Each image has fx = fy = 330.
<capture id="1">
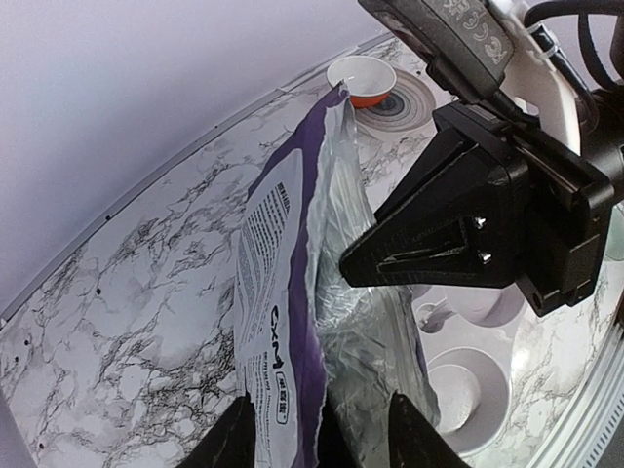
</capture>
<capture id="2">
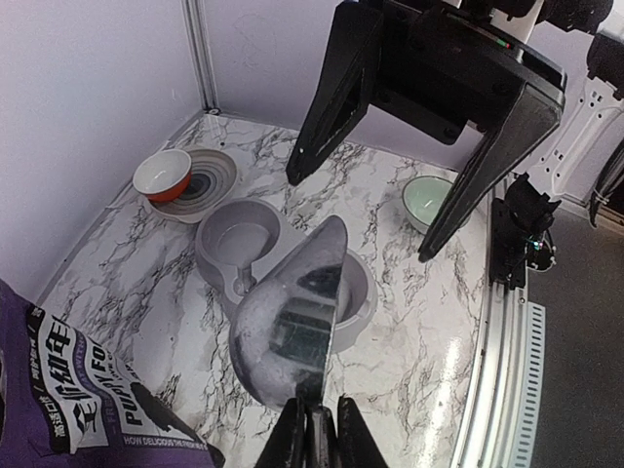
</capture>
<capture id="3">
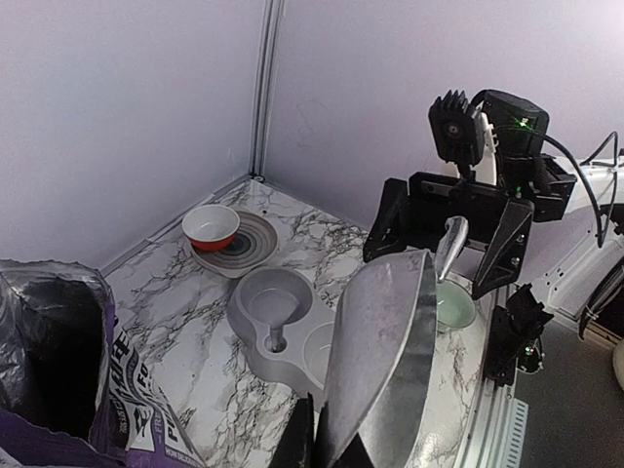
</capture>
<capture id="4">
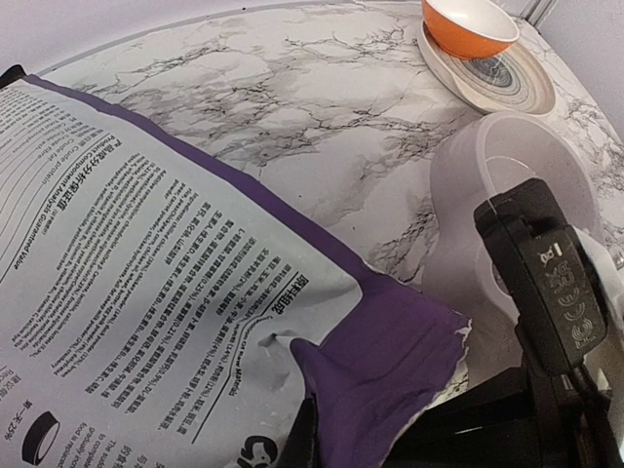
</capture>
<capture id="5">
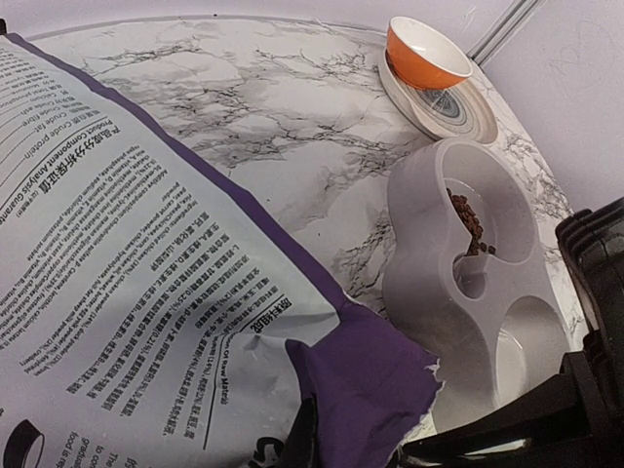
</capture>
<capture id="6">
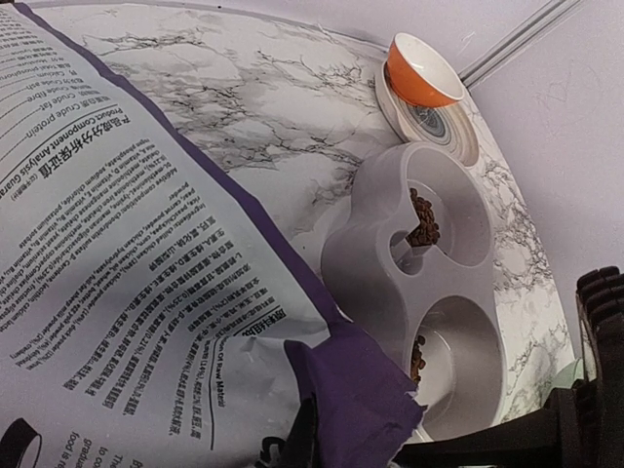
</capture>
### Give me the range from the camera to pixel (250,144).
0.261 metres.

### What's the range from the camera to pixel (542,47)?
0.479 metres.

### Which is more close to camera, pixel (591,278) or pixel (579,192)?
Pixel (591,278).

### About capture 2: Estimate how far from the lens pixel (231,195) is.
0.588 metres.

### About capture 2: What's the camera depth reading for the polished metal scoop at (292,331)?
0.098 metres.

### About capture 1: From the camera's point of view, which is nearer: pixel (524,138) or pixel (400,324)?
Pixel (524,138).

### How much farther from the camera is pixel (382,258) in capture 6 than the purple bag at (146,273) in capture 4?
0.104 metres.

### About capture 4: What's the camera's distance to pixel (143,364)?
0.101 metres.

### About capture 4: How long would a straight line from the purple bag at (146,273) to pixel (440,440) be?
0.129 metres.

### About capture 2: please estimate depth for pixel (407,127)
0.659 metres.

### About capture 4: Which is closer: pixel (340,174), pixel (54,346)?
Pixel (54,346).

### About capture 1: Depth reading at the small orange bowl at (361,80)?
0.541 metres.

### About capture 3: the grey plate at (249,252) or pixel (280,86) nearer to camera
The grey plate at (249,252).

